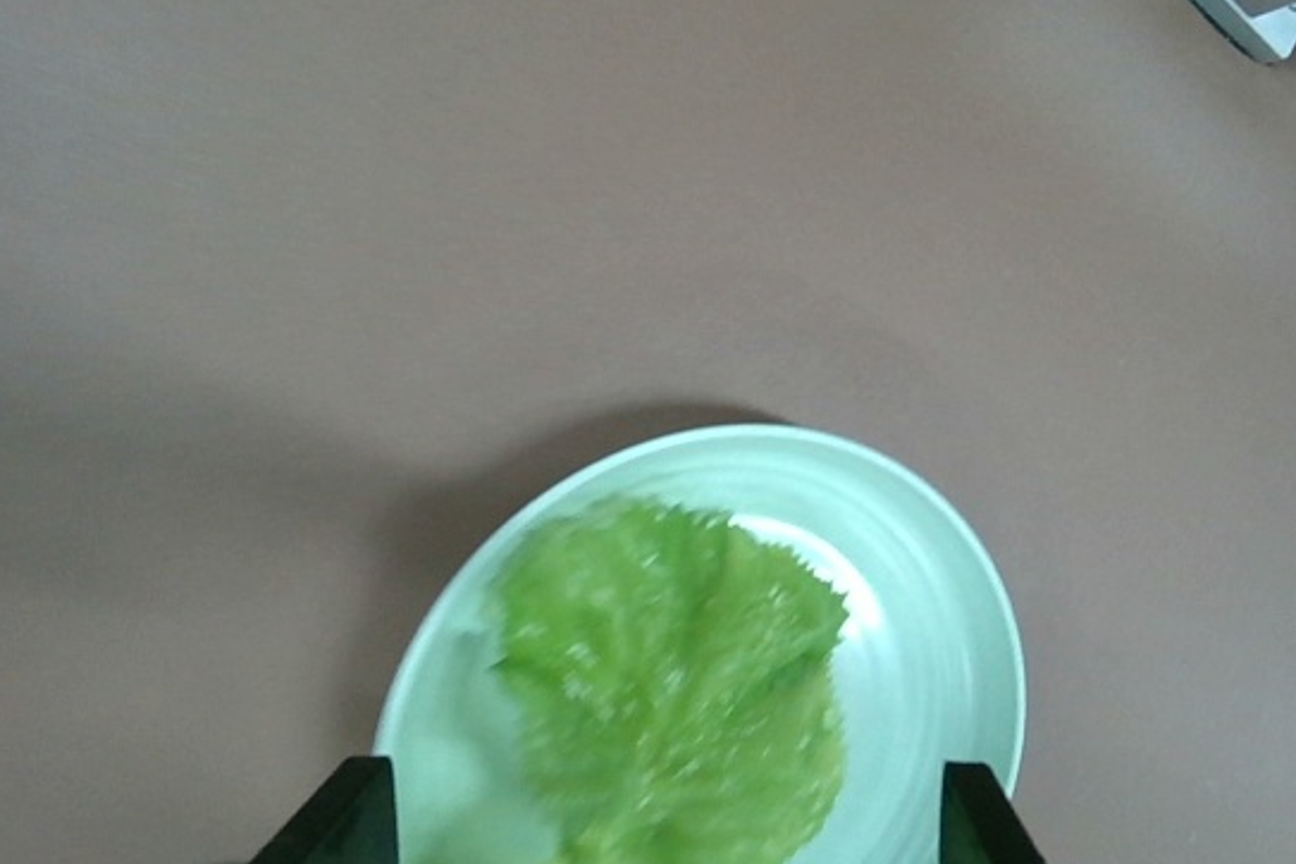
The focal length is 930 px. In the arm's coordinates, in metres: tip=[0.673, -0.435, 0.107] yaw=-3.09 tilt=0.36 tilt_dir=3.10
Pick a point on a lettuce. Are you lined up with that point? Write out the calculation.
Lettuce: pixel (667, 638)
Spot straight below the gripper: (563, 652)
Gap right in the picture ≈ 0.029 m
Gap up in the picture ≈ 0.001 m
Picture right, in the arm's axes = (cos(yaw), sin(yaw)) = (cos(-3.09), sin(-3.09)) = (-0.999, -0.052)
Picture up, in the arm's axes = (-sin(yaw), cos(yaw)) = (0.052, -0.999)
Move = gap right × picture right + gap up × picture up = 0.029 × (-0.999, -0.052) + 0.001 × (0.052, -0.999) = (-0.029, -0.003) m
New position = tip + move = (0.673, -0.435) + (-0.029, -0.003) = (0.644, -0.438) m
Length of the move = √((-0.029)² + (-0.003)²) = 0.029 m
Lined up (within 0.02 m)? 0.029 ≥ 0.02, so no
